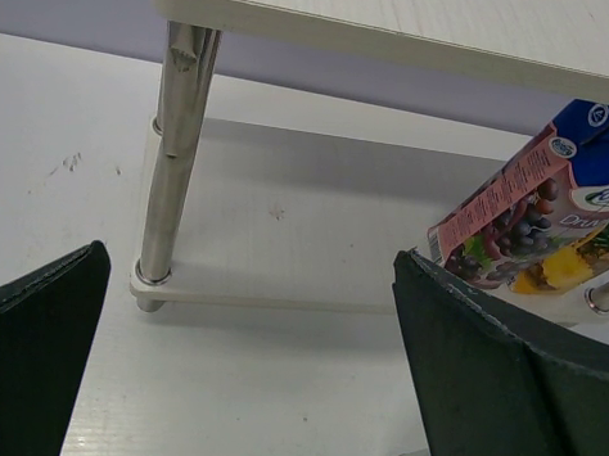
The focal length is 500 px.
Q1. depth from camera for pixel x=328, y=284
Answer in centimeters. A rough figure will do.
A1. 47cm.

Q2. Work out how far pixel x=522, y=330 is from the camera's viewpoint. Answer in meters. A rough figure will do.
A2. 0.09m.

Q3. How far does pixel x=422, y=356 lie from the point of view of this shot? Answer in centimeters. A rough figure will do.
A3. 13cm.

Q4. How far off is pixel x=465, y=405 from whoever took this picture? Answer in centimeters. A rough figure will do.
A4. 10cm.

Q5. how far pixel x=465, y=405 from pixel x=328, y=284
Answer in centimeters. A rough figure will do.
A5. 37cm.

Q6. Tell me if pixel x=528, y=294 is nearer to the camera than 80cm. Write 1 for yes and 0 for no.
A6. 1

